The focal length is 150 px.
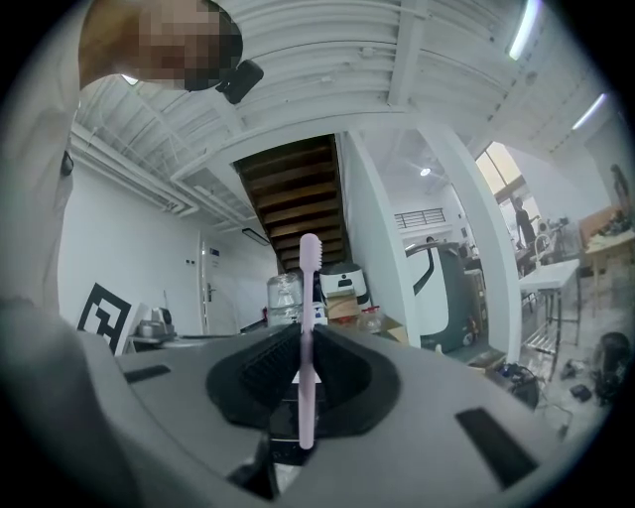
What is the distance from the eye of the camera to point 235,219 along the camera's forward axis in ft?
8.59

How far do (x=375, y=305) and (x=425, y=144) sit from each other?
5.08m

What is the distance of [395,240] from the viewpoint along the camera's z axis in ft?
3.30

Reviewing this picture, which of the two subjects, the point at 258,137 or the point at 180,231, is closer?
the point at 258,137

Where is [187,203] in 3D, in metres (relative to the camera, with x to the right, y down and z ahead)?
(-1.879, -0.730, 1.757)

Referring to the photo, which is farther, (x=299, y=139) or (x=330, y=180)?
(x=330, y=180)

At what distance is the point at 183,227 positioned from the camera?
77.55 inches

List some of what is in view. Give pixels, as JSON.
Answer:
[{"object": "pink toothbrush", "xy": [310, 297]}]

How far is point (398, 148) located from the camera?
3.61m

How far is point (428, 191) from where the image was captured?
19.516 feet

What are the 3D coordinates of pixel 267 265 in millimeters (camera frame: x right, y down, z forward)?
(-1458, 372, 4498)

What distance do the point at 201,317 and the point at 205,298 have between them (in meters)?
0.33

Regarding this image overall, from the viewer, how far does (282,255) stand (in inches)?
106.99

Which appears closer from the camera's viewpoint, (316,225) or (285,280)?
(285,280)

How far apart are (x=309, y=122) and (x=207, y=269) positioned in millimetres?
2709

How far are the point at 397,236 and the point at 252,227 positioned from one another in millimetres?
2948

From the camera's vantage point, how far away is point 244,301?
10.693 feet

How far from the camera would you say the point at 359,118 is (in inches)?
44.85
